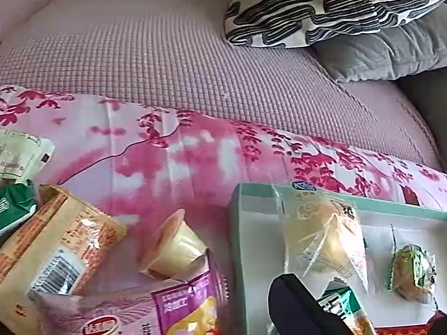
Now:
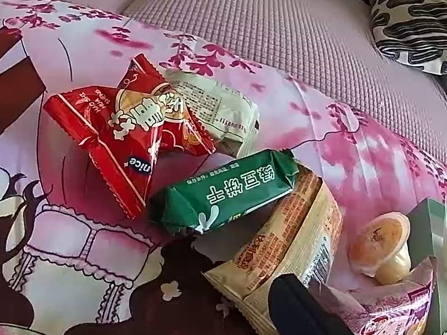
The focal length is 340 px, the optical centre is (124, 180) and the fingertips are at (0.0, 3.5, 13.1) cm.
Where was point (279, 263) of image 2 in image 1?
[4, 277]
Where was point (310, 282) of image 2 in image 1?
[38, 290]
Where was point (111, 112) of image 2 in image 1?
out of view
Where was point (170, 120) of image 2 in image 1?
out of view
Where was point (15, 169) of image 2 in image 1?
out of view
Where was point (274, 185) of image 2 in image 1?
[11, 213]
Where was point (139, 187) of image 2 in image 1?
out of view
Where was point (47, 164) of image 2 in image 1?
out of view
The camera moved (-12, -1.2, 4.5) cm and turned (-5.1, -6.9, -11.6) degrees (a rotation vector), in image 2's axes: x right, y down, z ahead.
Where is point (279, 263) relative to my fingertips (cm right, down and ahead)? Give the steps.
In image 1: (4, 277)
Lens distortion: too large to triangulate
Depth ~ 13.6 cm
Right of the camera ~ 6.8 cm
Down from the camera ~ 3.7 cm
From the fingertips = (right, down, depth) - fingertips = (6.8, 3.7, 13.6) - (0.0, 3.5, 13.1) = (6.8, 0.2, 0.5) cm
Between the fingers? no
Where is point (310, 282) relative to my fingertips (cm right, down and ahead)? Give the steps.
In image 1: (38, 290)
Lens distortion: too large to triangulate
Depth ~ 13.5 cm
Right of the camera ~ 8.6 cm
Down from the camera ~ 4.7 cm
From the fingertips = (right, down, depth) - fingertips = (8.6, 4.7, 13.5) - (0.0, 3.5, 13.1) = (8.6, 1.2, 0.4) cm
Between the fingers? no
